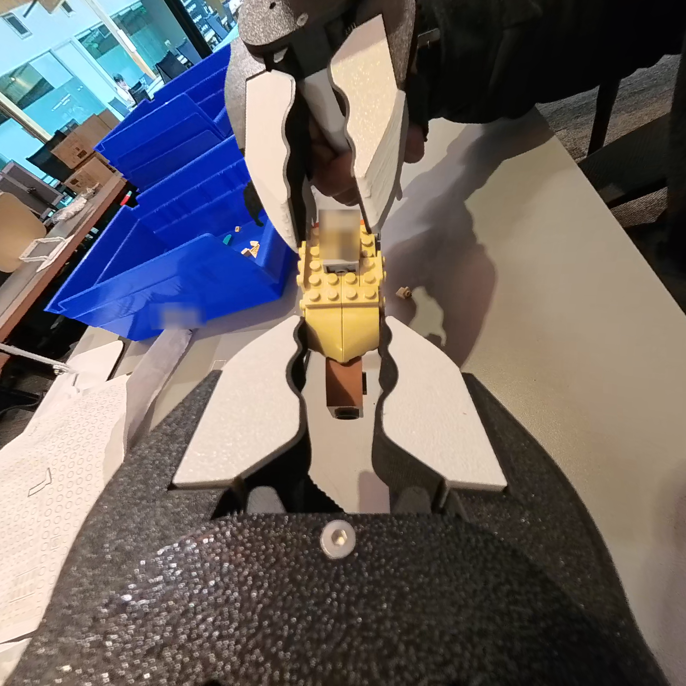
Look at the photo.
Q1. If I'm looking through this camera, how far away is pixel <527, 389>?
A1. 17.0 cm

Q2. I need to know: is the brown stub at <343, 386> over 9 cm from the camera? Yes or no?
A2. Yes

Q3. Which is at a greater distance from the camera, pixel <392, 357> or pixel <396, 219>?
A3. Pixel <396, 219>

Q4. Compared with pixel <633, 606>, is pixel <273, 265> farther from the camera? Yes or no?
A4. Yes

Q5. Depth estimate for pixel <192, 11>, please.
A5. 403.1 cm

